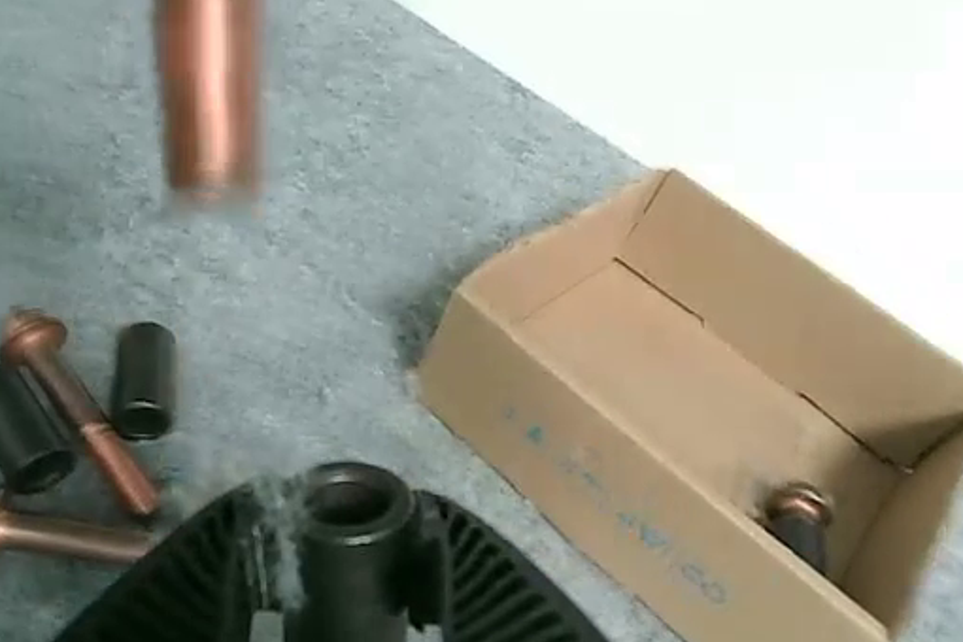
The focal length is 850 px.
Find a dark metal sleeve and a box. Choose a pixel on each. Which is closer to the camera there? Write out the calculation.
Dark metal sleeve: pixel (29, 452), depth ≈ 23.4 cm
Box: pixel (650, 363), depth ≈ 36.8 cm
Depths: 23.4 < 36.8
Closer to the camera: dark metal sleeve
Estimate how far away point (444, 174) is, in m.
0.421
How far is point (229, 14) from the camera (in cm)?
8.9
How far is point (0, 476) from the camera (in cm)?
23.2
